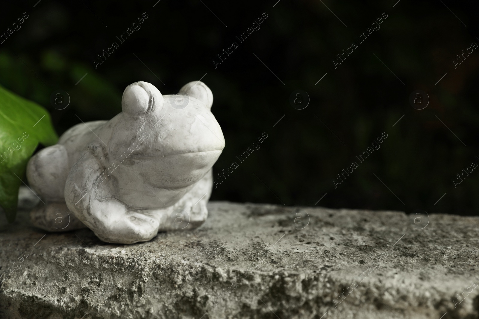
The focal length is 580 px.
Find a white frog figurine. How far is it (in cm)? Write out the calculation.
Pixel: (131, 167)
Edge pixels: (31, 216), (219, 126)
Apparent span = sqrt((219 - 31)^2 + (216 - 126)^2) = 208 px
Physical span ≈ 13.5 cm
Depth = focal length * physical span / apparent span = 580 * 13.5 / 208 = 37.6 cm
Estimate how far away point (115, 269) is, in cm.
36.0
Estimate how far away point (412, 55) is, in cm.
54.6
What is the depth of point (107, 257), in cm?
36.4
